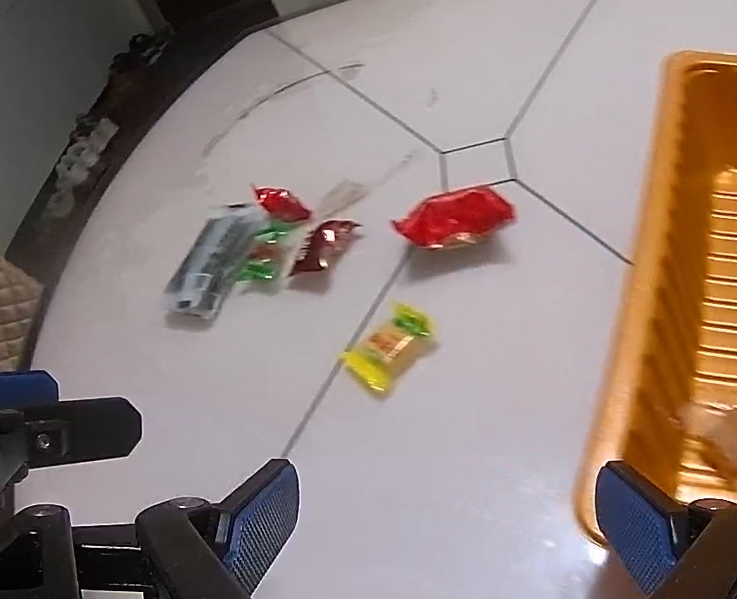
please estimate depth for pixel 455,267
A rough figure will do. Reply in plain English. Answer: I'd estimate 14 inches.
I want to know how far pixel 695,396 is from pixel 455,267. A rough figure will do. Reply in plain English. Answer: Around 6 inches, point to point.
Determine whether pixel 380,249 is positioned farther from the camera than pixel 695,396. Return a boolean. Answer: true
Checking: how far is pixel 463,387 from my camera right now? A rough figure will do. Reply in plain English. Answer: Roughly 12 inches.
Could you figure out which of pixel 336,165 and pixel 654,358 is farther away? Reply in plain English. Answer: Pixel 336,165 is deeper.
